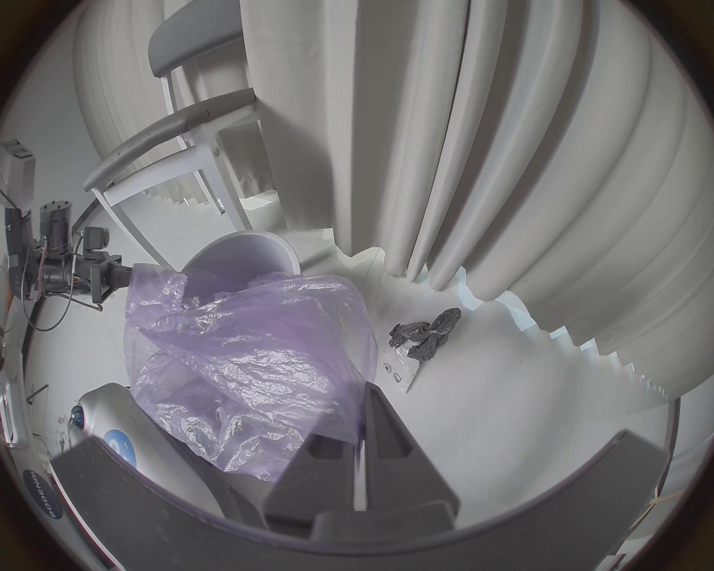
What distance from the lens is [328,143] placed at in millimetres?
385

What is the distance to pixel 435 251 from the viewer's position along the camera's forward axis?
0.470 meters

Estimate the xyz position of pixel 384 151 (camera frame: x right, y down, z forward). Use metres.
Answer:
(0.056, -0.270, 0.334)

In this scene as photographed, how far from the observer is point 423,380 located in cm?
40.6

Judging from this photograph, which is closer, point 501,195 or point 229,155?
point 501,195

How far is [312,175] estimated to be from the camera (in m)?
0.453

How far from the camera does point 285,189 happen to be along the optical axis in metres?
0.479

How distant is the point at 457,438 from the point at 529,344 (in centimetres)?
35.7

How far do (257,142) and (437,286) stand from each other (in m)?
0.783

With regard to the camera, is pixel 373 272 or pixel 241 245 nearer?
pixel 241 245

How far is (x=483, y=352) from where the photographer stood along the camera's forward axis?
43.8 centimetres

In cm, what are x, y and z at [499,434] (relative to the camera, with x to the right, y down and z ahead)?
(35.1, 36.2, 32.5)

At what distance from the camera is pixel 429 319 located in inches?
19.07

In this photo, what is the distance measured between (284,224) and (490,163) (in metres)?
0.642

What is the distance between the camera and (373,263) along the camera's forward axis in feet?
1.889

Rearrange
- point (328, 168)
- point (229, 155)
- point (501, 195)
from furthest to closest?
1. point (229, 155)
2. point (328, 168)
3. point (501, 195)

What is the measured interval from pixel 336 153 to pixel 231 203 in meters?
0.227

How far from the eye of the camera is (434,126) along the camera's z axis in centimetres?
21.3

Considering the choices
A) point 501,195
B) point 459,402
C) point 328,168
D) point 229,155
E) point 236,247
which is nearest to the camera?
point 501,195

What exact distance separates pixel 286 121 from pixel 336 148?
13.9 centimetres

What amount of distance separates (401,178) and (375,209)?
0.139 metres

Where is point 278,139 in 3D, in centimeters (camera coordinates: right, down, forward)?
(-18.0, -34.0, 35.8)

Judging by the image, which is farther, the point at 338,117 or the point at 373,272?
the point at 373,272
